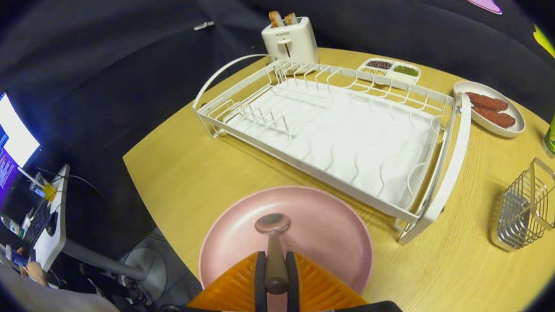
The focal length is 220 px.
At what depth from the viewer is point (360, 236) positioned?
200 mm

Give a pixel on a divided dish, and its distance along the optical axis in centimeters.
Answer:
[391,70], 48.1 centimeters

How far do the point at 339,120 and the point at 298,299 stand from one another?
0.341 meters

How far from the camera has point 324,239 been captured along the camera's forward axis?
0.219m

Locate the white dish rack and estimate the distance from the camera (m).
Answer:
[339, 134], 0.343 m

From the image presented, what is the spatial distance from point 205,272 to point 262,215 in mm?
108

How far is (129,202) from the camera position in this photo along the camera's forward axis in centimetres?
96.9

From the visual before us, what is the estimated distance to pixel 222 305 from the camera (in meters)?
0.072

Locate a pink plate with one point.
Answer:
[312,233]

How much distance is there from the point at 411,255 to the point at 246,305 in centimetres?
19.8

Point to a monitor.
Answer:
[1, 154]

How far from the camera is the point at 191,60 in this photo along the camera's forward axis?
89.7cm

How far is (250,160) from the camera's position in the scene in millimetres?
362

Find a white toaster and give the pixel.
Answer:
(290, 39)

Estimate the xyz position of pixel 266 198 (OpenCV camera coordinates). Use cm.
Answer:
(-1.4, 6.0, 26.2)

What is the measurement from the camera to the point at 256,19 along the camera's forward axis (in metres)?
0.788

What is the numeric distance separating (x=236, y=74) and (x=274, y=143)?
1.501 feet

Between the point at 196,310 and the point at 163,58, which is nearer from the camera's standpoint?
the point at 196,310

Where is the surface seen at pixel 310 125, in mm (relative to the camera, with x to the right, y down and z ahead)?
(59, -63, 379)

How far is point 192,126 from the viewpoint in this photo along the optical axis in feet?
1.658

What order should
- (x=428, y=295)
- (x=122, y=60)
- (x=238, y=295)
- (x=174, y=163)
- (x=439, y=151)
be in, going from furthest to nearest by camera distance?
(x=122, y=60), (x=174, y=163), (x=439, y=151), (x=428, y=295), (x=238, y=295)

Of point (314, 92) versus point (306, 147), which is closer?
point (306, 147)

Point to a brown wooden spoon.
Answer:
(273, 233)
